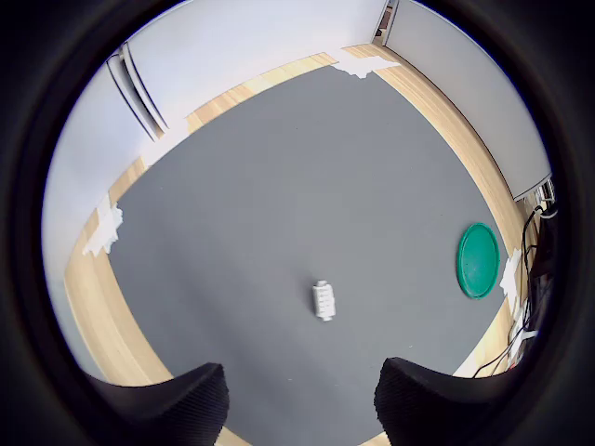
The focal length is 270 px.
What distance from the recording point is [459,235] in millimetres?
223

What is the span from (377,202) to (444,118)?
0.181 metres

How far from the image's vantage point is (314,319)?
200 millimetres

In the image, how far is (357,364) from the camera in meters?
0.192

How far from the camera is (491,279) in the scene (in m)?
0.211

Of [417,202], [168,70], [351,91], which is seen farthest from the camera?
[351,91]

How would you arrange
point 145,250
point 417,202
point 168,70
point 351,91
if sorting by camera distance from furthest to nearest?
point 351,91 → point 417,202 → point 145,250 → point 168,70

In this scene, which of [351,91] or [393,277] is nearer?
[393,277]

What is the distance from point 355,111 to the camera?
248 mm

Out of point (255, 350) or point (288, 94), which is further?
point (288, 94)

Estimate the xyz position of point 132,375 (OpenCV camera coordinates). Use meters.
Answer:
(-0.198, 0.172, 0.169)

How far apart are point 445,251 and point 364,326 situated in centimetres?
10.8

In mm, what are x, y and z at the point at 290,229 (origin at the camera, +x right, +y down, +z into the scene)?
(-8, -1, 216)

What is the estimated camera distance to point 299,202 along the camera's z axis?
0.221 meters

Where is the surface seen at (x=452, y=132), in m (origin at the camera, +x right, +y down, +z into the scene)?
(0.198, -0.128, 0.255)

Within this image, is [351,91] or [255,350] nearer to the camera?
[255,350]

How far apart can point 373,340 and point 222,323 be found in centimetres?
12.7

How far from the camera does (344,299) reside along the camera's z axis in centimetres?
20.5

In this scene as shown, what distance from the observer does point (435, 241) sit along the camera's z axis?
0.220 m

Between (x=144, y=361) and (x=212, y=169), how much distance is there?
21.7 centimetres

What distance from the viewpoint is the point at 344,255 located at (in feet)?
0.699

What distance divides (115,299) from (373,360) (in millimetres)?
265

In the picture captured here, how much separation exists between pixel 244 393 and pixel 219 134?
24.9 centimetres
